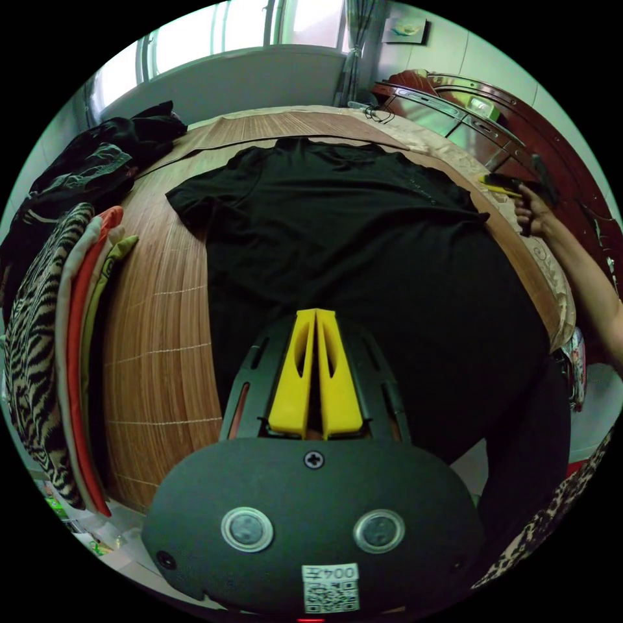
Q: distance between the spot at (437, 253) and the spot at (224, 193) in mm? Reply in plain English. Answer: Straight-line distance, the spot at (437, 253) to the spot at (224, 193): 344 mm.
Depth reading at the spot at (361, 262) in mm? Use a full sentence. Answer: As far as I can tell, the spot at (361, 262) is 203 mm from the camera.
Compute the norm of the vector from the spot at (165, 344) to the spot at (361, 262). I need it in mm. Use a full sentence. Answer: Measured in 3D, the distance from the spot at (165, 344) to the spot at (361, 262) is 237 mm.
the spot at (324, 296) or the spot at (224, 193) nearer to camera
Use a full sentence. Answer: Looking at the spot at (324, 296) and the spot at (224, 193), the camera sits closer to the spot at (324, 296).
Compute the depth of the spot at (437, 253) in camera coordinates. I need it in mm. Use a full sentence. Answer: The spot at (437, 253) appears at a camera distance of 223 mm.
Tell me if the spot at (376, 325) is beyond 300 mm from the camera. Answer: no
how far the spot at (177, 285) from the spot at (324, 296)
I need it in mm. Reply in plain English. Answer: Straight-line distance, the spot at (177, 285) to the spot at (324, 296): 176 mm.
Please verify whether the lens is less than 300 mm from the spot at (165, 344). Answer: yes
